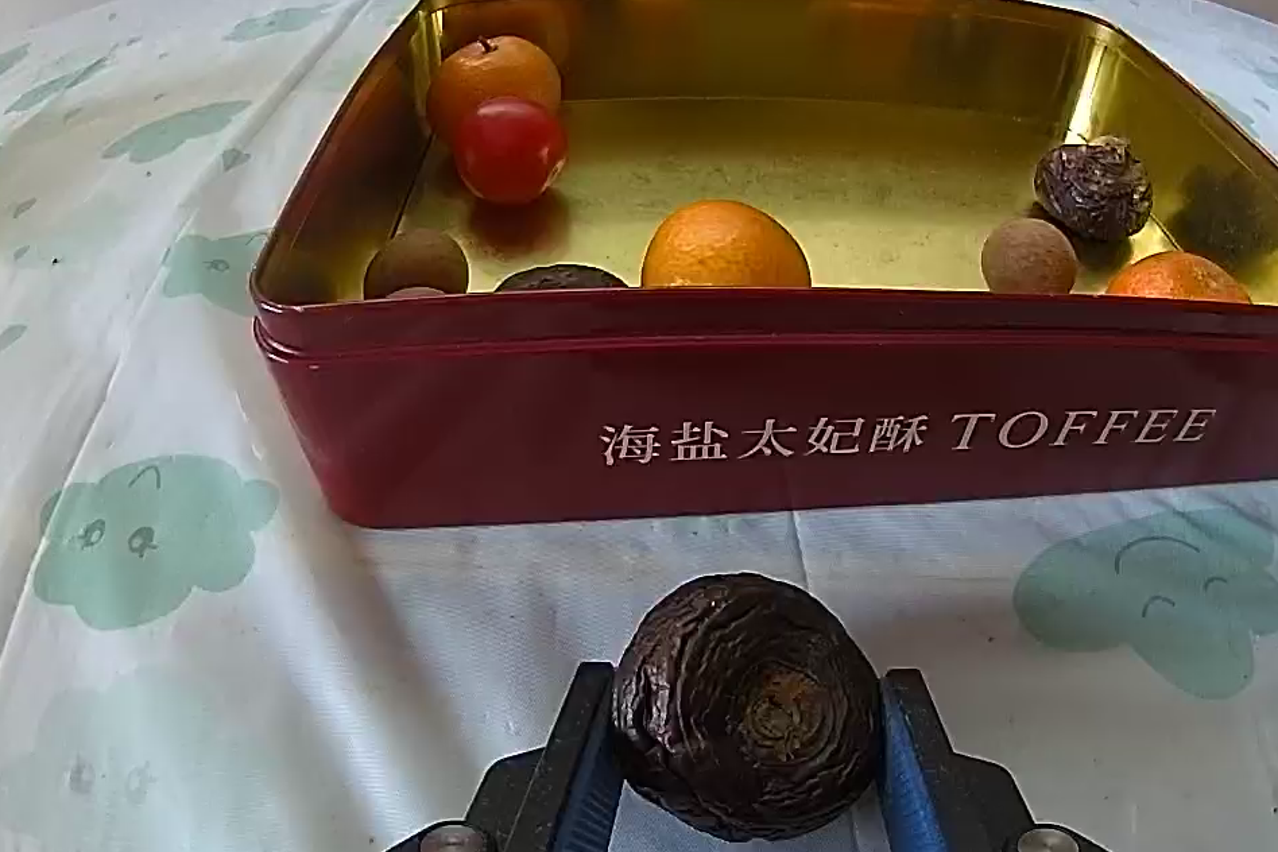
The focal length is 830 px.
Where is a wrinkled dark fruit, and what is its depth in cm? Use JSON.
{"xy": [746, 724], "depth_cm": 10.3}
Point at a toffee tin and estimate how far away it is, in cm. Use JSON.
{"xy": [824, 425], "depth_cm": 14.0}
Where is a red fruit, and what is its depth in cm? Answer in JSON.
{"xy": [510, 148], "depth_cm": 20.1}
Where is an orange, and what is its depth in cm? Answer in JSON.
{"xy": [1177, 277], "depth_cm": 16.8}
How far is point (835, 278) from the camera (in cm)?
20.5
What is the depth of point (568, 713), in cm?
10.2
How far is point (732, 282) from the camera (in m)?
0.15
